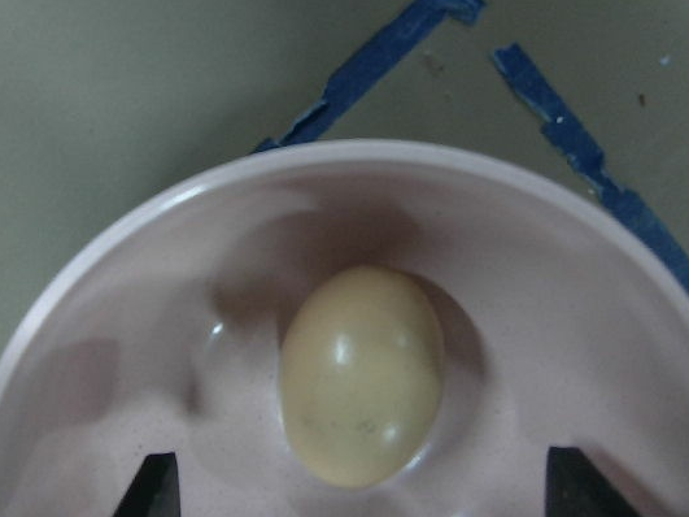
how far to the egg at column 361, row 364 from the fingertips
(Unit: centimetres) Looks like 3.3 centimetres.
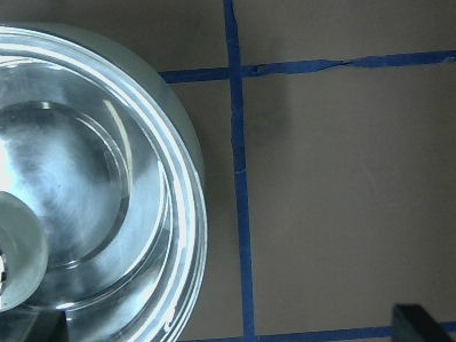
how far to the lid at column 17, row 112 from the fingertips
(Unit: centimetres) Looks like 28.5 centimetres.
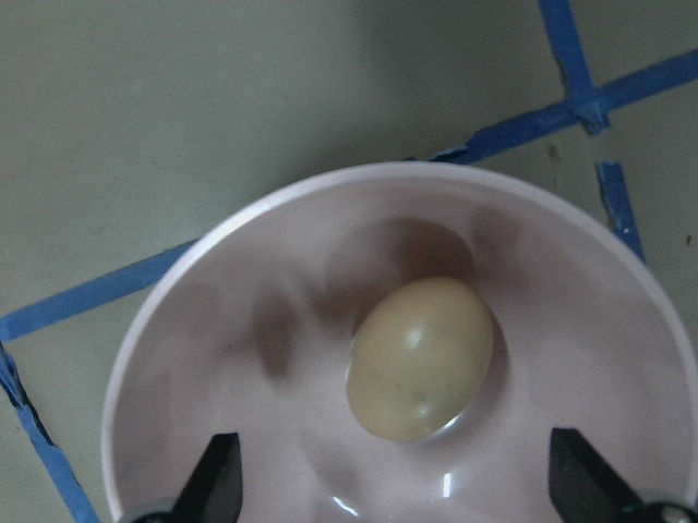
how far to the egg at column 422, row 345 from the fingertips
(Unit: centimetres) Looks like 3.4 centimetres.
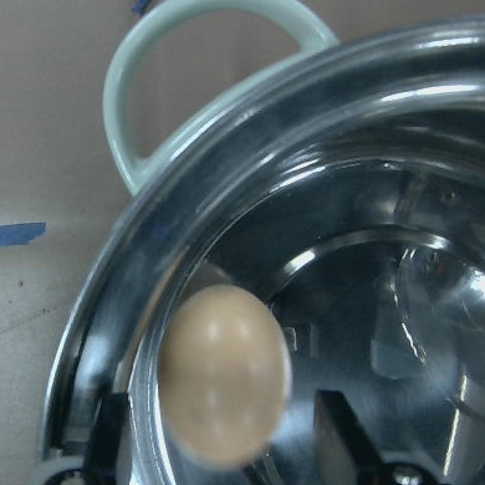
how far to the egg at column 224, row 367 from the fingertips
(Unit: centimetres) Looks like 3.7 centimetres.
